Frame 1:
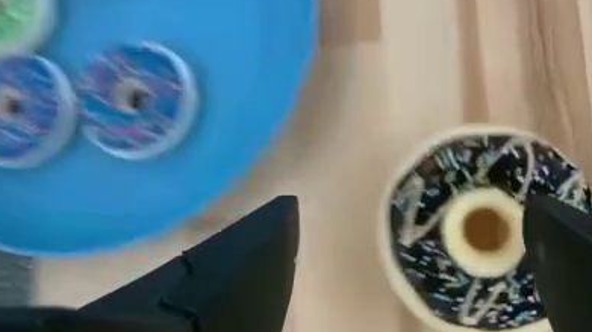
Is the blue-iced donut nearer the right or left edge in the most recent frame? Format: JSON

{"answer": "left"}

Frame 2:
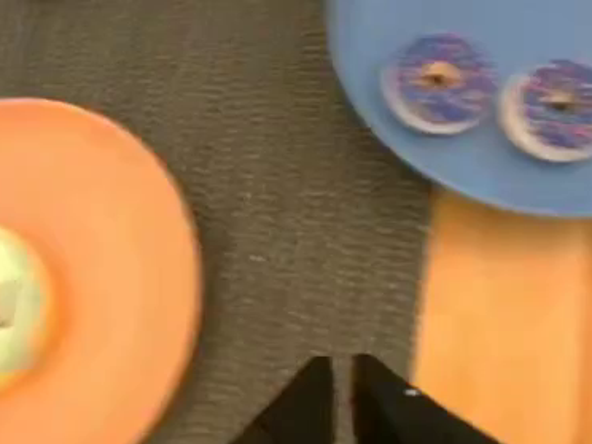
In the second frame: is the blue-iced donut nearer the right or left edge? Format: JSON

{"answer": "right"}

